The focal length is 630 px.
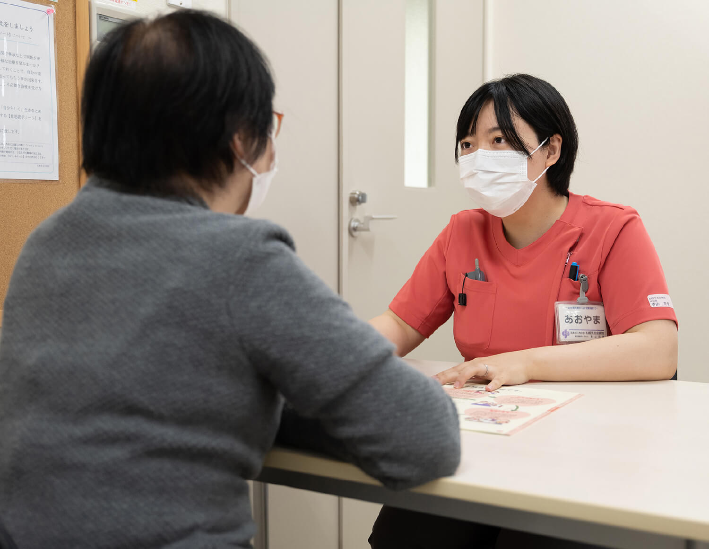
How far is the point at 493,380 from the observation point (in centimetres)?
117

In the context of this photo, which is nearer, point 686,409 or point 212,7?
point 686,409

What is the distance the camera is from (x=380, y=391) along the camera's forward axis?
64 centimetres

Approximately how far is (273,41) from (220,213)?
1.39m

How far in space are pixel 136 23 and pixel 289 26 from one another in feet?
4.40

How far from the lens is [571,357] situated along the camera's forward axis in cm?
124

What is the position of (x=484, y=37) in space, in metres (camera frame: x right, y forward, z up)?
(0.63, 3.03, 1.14)

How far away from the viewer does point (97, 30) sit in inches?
54.9

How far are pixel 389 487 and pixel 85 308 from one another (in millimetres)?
378

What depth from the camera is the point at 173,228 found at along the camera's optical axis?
63cm

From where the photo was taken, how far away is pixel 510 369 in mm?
1204

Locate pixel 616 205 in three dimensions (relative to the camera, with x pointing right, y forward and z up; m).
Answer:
(0.61, 1.48, 0.16)

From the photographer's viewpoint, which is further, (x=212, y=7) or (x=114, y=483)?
(x=212, y=7)

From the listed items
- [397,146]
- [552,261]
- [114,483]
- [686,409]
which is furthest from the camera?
[397,146]

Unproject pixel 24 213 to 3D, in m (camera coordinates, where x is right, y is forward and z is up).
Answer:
(-0.67, 1.28, 0.12)

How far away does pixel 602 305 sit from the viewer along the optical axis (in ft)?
4.58

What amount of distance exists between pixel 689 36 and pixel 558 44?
0.53m

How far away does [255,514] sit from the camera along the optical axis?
1.86 metres

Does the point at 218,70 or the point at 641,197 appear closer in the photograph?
the point at 218,70

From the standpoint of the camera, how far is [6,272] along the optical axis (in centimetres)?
126

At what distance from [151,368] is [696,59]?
2744 mm

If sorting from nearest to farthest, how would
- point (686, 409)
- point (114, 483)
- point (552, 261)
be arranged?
point (114, 483)
point (686, 409)
point (552, 261)

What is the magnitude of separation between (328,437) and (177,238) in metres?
0.33
